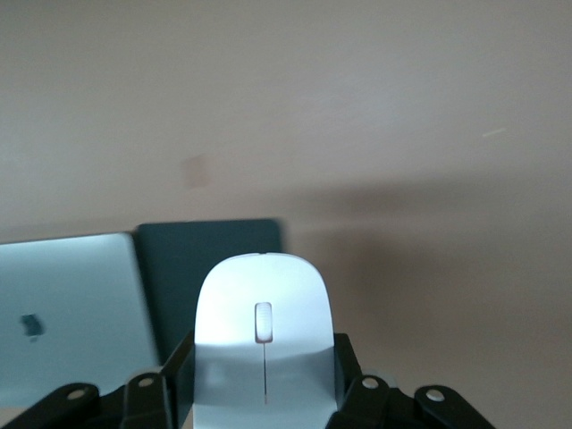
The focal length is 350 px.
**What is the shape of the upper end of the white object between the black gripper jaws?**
Its upper end is rounded.

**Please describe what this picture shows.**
The picture shows a white computer mouse between the black jaws of a gripper, with a silver device bearing a logo and a dark, flat object behind it against a plain, pale surface.

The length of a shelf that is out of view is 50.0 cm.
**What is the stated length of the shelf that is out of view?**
The stated length of the shelf is 50.0 cm.

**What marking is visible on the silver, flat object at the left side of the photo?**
It bears a dark logo shaped like an apple.

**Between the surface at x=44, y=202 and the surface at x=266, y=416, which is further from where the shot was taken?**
the surface at x=44, y=202

